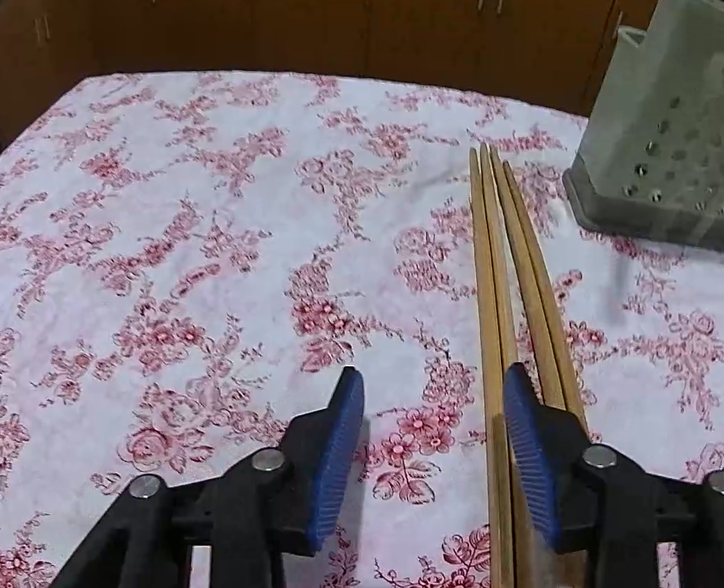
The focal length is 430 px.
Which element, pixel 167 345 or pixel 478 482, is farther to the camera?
pixel 167 345

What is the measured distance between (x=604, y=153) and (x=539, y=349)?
4.46 inches

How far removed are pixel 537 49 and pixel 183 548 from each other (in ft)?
4.62

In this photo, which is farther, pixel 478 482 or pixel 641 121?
pixel 641 121

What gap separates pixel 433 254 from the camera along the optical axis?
0.20 metres

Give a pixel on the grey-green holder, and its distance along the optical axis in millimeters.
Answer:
(700, 144), 155 millimeters

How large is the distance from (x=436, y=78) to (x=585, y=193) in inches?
47.69

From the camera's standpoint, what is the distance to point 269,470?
8.0 centimetres

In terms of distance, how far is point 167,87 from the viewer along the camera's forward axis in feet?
1.01

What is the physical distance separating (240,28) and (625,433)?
4.904 ft

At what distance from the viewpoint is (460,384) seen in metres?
0.15

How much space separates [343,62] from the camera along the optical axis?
1249mm

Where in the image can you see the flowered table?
[158,270]

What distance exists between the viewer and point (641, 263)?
0.20 metres

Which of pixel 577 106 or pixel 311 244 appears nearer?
pixel 311 244

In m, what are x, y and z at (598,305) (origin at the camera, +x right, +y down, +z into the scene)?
(0.109, 0.006, 0.177)

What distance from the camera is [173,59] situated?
4.270 feet

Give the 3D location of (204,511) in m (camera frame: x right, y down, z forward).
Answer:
(-0.032, 0.042, 0.072)

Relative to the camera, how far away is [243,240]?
197 millimetres
